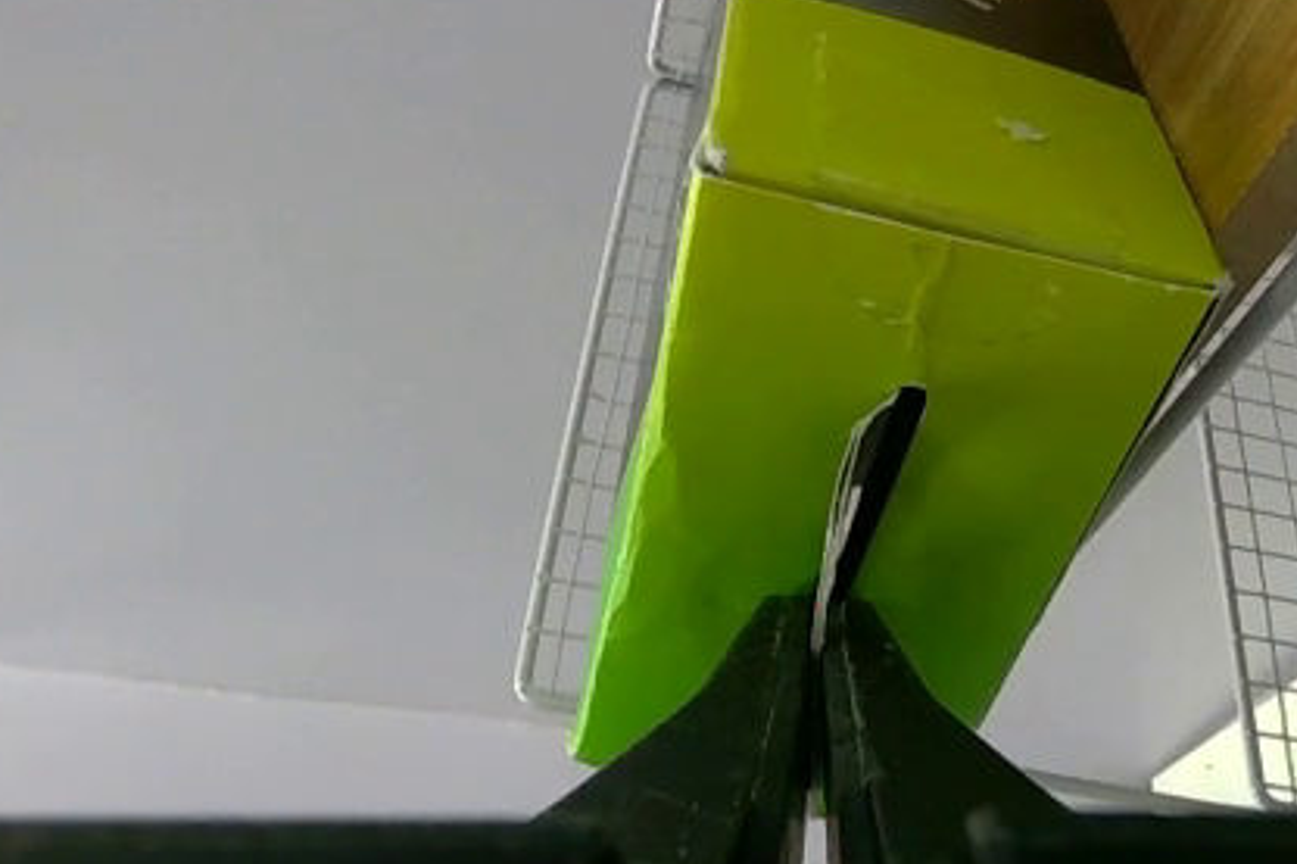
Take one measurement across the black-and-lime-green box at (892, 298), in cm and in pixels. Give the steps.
Physical size ≈ 5.5 cm
Opposite edges: (682, 255), (1180, 357)
Size in pixels = √((1180 − 682)² + (357 − 255)²) = 508 px
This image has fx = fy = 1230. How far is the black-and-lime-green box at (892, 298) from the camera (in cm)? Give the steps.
Depth = focal length × physical size ÷ size in pixels = 1230 × 5.5 ÷ 508 = 13.3 cm
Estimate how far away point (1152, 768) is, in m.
0.969
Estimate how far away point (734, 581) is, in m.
0.150
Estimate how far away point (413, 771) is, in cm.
87.8
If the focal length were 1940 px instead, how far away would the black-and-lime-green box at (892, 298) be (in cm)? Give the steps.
Depth = focal length × physical size ÷ size in pixels = 1940 × 5.5 ÷ 508 = 21.0 cm
